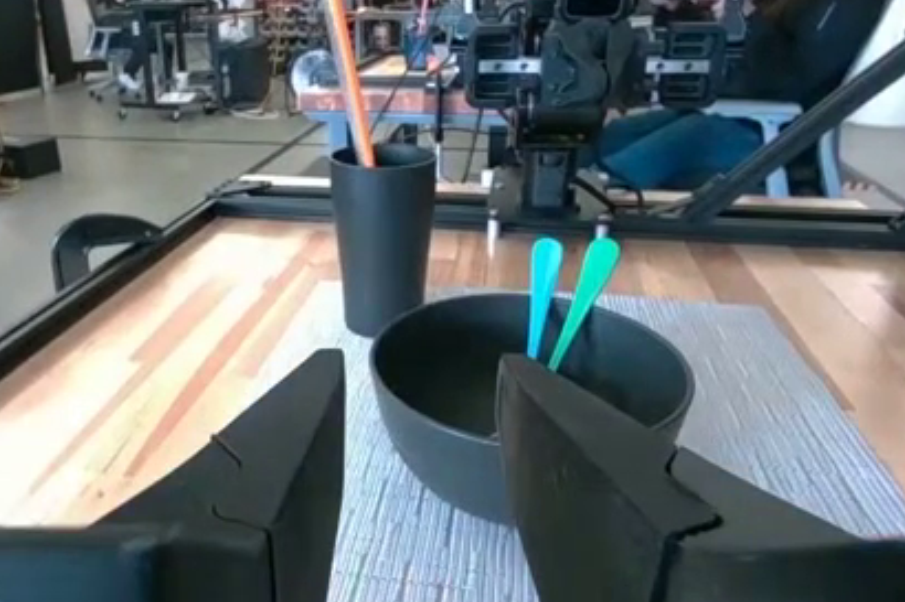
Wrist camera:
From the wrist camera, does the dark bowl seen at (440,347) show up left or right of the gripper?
right
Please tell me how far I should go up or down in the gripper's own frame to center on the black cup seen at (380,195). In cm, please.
6.5 down
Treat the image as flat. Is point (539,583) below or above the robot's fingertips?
Below.
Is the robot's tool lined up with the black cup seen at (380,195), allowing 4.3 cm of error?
No.
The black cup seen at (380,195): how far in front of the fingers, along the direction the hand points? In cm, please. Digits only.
37.8
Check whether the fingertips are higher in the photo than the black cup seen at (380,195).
No.
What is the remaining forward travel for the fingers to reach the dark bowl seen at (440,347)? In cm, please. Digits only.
27.1
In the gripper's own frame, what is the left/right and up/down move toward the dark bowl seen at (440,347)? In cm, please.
2.9 to the right, then 12.7 down
